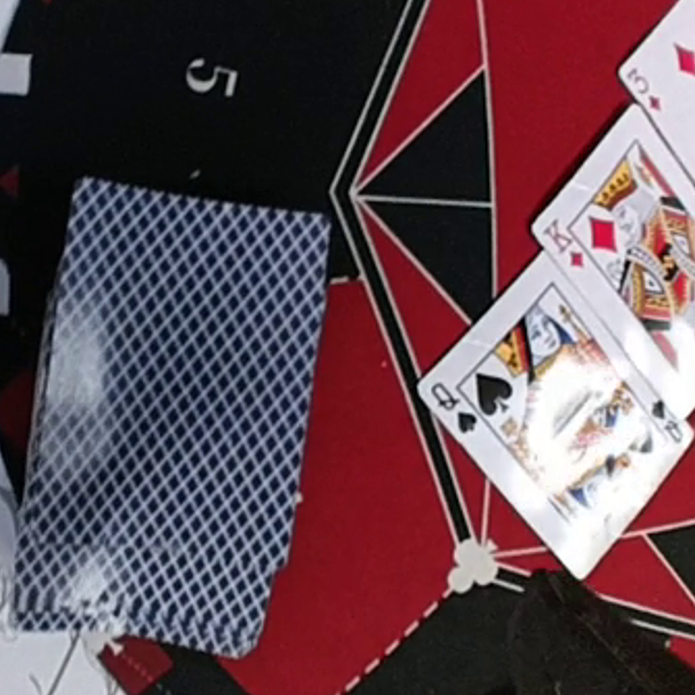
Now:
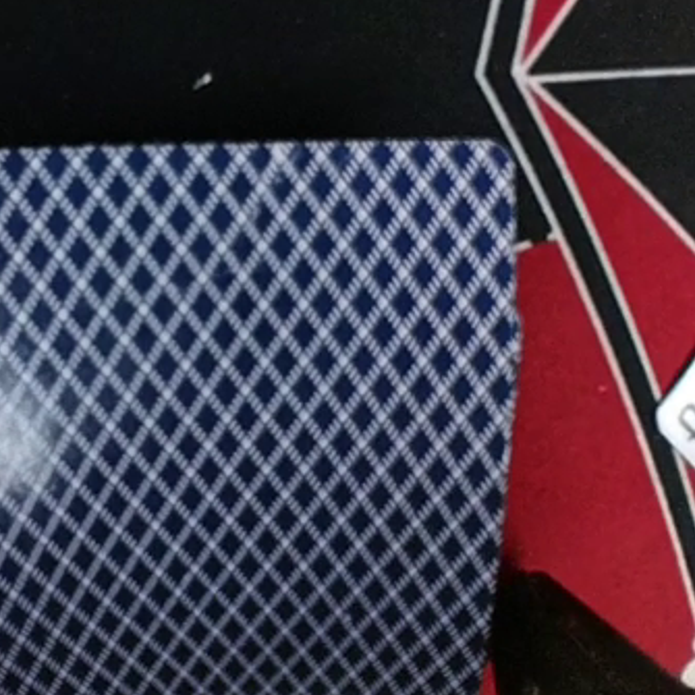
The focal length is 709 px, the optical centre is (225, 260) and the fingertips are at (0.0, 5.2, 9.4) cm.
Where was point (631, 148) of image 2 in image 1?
[414, 241]
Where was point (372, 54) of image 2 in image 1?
[278, 174]
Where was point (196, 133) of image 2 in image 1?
[192, 193]
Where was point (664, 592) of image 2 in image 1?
[428, 509]
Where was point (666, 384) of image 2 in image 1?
[424, 369]
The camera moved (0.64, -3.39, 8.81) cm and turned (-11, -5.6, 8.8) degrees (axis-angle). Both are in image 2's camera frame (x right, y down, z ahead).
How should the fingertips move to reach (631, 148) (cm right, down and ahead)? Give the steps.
In image 1: (414, 241)
Lens distortion: too large to triangulate
Depth by eye: about 8.9 cm
Right of the camera: about 5.8 cm
Down from the camera: about -1.6 cm
From the fingertips = (right, down, depth) - fingertips = (5.8, -1.6, 8.9) - (0.0, 5.2, 9.4) = (5.8, -6.8, -0.5) cm
Would closing now pinch that exact spot? no
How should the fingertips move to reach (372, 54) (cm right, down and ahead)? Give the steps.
In image 1: (278, 174)
Lens distortion: too large to triangulate
Depth by eye: about 8.8 cm
Right of the camera: about 1.9 cm
Down from the camera: about -2.7 cm
From the fingertips = (right, down, depth) - fingertips = (1.9, -2.7, 8.8) - (0.0, 5.2, 9.4) = (1.9, -7.9, -0.6) cm
Would closing now pinch that exact spot? no
